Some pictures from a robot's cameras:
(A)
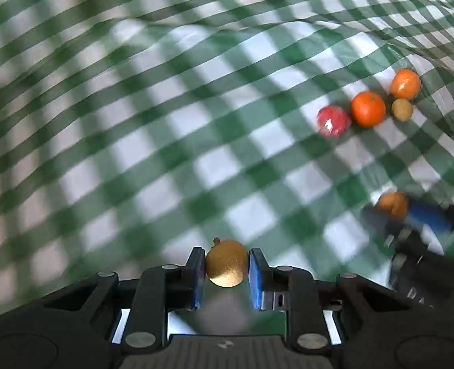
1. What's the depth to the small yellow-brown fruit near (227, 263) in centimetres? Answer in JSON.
{"answer_cm": 13.3}
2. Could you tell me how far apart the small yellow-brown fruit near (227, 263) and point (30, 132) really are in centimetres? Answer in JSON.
{"answer_cm": 29.6}
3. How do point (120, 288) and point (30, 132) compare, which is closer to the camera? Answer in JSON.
{"answer": "point (120, 288)"}
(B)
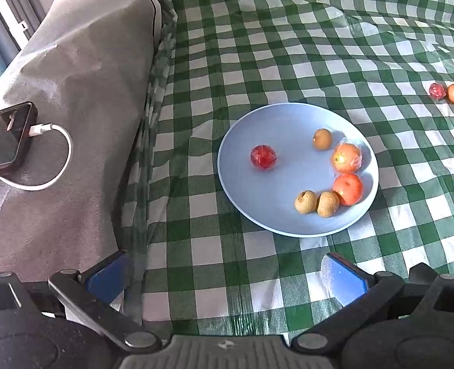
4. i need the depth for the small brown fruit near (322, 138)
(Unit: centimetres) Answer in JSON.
{"answer_cm": 36.0}
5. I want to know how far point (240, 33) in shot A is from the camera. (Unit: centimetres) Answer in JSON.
{"answer_cm": 31.5}
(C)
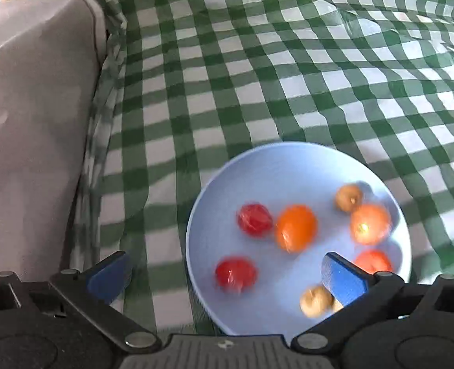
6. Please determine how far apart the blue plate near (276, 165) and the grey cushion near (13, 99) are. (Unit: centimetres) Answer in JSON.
{"answer_cm": 25.5}
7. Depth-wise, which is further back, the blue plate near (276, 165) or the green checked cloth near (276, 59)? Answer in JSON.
{"answer": "green checked cloth"}
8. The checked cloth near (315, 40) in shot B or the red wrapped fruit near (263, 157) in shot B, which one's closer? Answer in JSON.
{"answer": "red wrapped fruit"}
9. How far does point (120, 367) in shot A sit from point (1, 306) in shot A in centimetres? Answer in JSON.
{"answer_cm": 25.4}
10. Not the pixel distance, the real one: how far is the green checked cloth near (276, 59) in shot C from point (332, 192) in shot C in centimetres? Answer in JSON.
{"answer_cm": 21.6}
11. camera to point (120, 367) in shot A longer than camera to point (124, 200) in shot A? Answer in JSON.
{"answer": false}
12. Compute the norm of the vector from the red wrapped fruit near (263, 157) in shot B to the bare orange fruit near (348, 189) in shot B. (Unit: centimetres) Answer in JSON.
{"answer_cm": 10.6}
